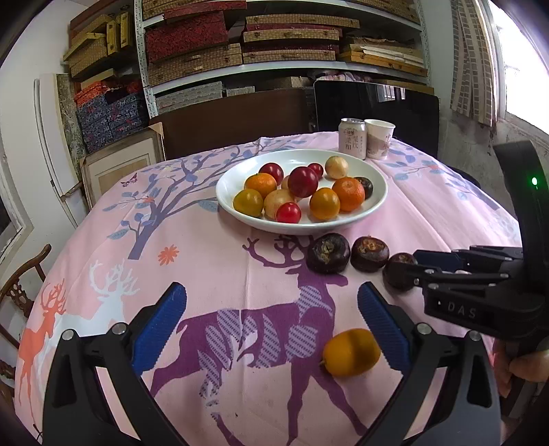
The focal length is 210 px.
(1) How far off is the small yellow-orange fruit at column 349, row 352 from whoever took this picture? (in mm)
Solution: approx. 113 millimeters
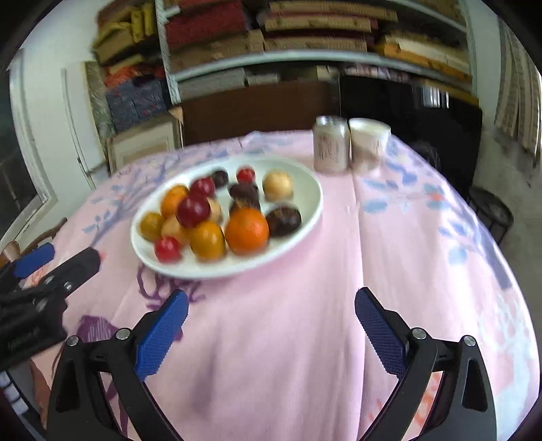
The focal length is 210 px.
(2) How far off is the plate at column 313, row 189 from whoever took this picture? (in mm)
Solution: approx. 262 millimeters
